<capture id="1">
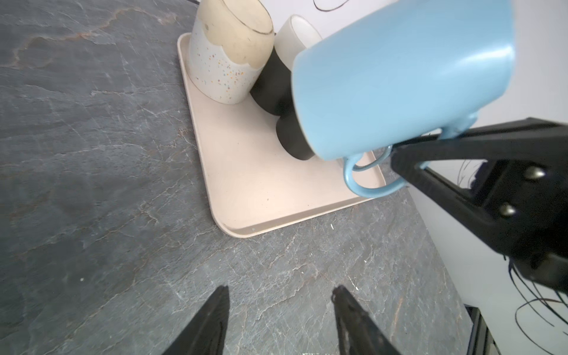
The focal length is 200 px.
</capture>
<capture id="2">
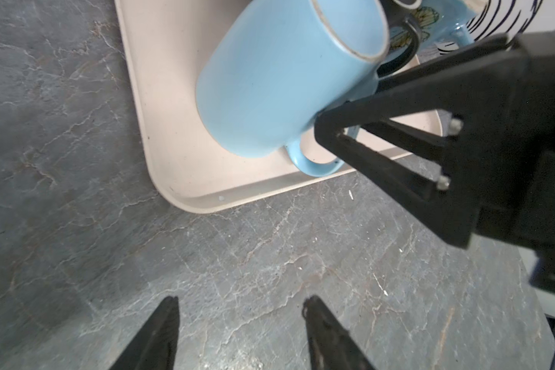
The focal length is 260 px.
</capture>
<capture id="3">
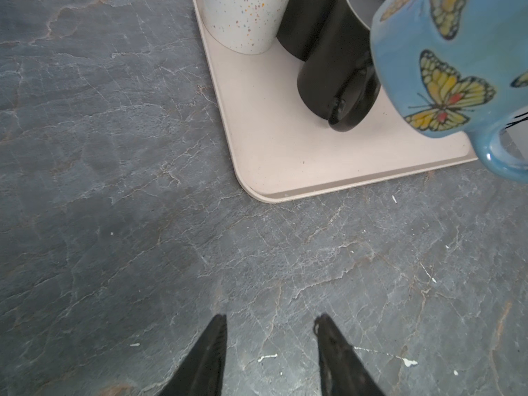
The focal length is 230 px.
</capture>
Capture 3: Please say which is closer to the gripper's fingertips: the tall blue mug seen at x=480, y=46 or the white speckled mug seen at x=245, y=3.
The tall blue mug.
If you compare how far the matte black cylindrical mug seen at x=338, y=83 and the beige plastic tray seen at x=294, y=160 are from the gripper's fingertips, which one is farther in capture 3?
The matte black cylindrical mug.
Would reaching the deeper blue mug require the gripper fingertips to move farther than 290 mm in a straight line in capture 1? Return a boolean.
False
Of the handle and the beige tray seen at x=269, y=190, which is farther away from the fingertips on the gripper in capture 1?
The beige tray.
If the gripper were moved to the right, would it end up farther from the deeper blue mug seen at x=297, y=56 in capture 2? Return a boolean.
False
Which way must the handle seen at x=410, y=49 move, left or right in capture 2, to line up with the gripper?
Left.
